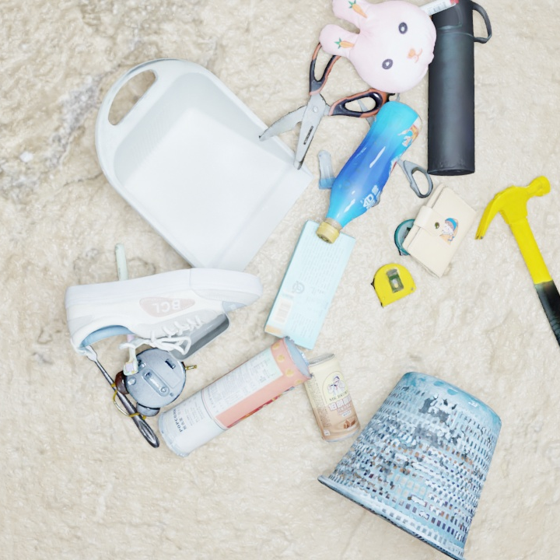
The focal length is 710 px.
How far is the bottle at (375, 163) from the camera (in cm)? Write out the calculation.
Edges: (411, 108), (323, 240)
Actual size across the view ≈ 22.0 cm
Size in the image = sqrt((411 - 323)^2 + (240 - 108)^2) = 159 px
Depth = focal length * actual size / size in the image = 710 * 22.0 / 159 = 98.2 cm
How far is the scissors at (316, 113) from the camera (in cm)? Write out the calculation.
Edges: (334, 54), (270, 138)
Actual size across the view ≈ 14.9 cm
Size in the image = sqrt((334 - 270)^2 + (138 - 54)^2) = 106 px
Depth = focal length * actual size / size in the image = 710 * 14.9 / 106 = 99.8 cm
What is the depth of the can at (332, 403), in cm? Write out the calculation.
Edges: (315, 358), (344, 439)
Actual size across the view ≈ 12.4 cm
Size in the image = sqrt((344 - 315)^2 + (439 - 358)^2) = 86 px
Depth = focal length * actual size / size in the image = 710 * 12.4 / 86 = 102.4 cm
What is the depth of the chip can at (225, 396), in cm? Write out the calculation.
Edges: (163, 441), (303, 353)
Actual size across the view ≈ 22.6 cm
Size in the image = sqrt((303 - 163)^2 + (441 - 353)^2) = 165 px
Depth = focal length * actual size / size in the image = 710 * 22.6 / 165 = 97.2 cm
